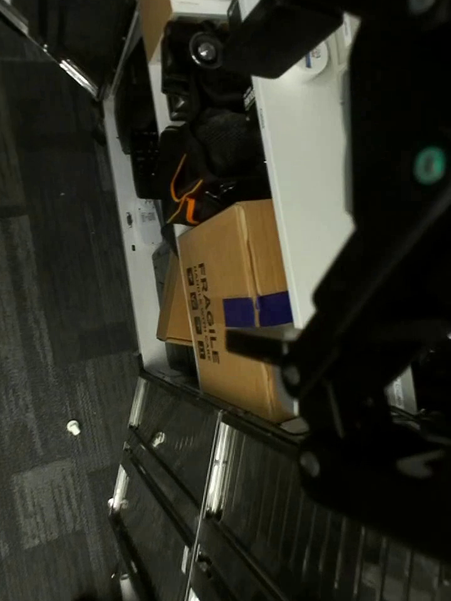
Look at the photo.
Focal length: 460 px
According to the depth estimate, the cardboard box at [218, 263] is 82 cm from the camera.
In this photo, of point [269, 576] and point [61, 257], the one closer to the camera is point [269, 576].
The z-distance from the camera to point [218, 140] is 80 cm.
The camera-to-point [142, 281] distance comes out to 142 cm.
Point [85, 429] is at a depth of 162 cm.
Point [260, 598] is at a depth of 57 cm.
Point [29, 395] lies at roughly 155 cm from the camera.
